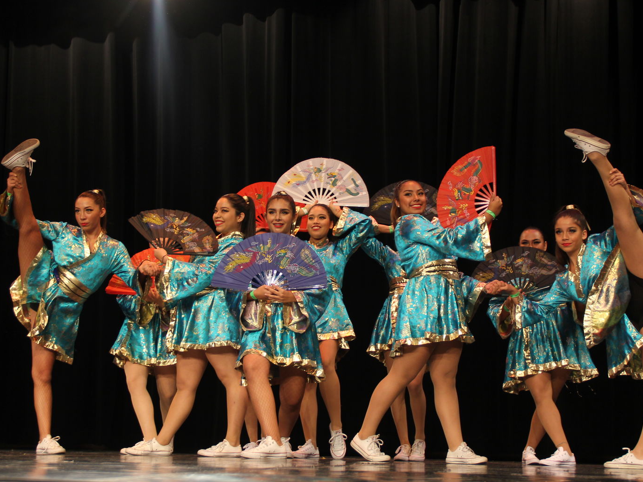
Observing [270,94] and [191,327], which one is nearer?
[191,327]

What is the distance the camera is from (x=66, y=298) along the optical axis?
458 centimetres

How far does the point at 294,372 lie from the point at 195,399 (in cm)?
197

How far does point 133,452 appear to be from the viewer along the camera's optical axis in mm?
4582

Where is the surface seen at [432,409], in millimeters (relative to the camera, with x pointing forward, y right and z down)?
(5779, 805, 1226)

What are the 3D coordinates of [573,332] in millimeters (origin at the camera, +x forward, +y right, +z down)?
(4491, 1423, 516)

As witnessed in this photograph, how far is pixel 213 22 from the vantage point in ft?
21.8

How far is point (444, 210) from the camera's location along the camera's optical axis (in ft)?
14.3

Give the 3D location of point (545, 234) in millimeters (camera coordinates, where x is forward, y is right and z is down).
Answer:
(5613, 1588, -43)

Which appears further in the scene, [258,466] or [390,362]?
[390,362]

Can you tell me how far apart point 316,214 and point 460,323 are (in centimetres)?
121

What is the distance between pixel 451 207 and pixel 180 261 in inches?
61.1

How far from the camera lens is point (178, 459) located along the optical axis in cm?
403

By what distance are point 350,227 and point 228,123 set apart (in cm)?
211

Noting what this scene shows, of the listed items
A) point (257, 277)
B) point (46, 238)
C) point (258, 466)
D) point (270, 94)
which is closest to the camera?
point (258, 466)

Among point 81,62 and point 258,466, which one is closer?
point 258,466

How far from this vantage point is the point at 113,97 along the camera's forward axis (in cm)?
661

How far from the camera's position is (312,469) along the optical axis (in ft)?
10.5

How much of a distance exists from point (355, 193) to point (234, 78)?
2057mm

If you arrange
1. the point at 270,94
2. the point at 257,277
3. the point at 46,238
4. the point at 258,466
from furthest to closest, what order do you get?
1. the point at 270,94
2. the point at 46,238
3. the point at 257,277
4. the point at 258,466

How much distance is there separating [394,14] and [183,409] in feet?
11.4

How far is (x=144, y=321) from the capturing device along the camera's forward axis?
15.9ft

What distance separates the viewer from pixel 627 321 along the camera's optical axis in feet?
13.0
